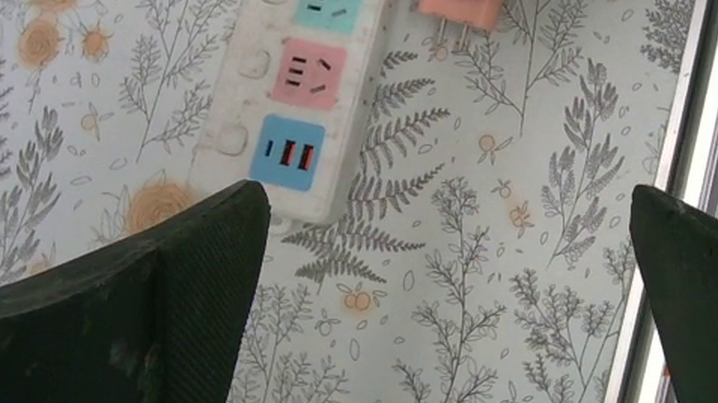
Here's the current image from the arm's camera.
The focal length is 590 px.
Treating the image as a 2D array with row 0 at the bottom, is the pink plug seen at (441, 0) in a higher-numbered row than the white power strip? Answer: Yes.
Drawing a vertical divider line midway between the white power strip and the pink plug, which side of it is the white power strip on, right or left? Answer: Left.
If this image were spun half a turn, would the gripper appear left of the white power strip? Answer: Yes.
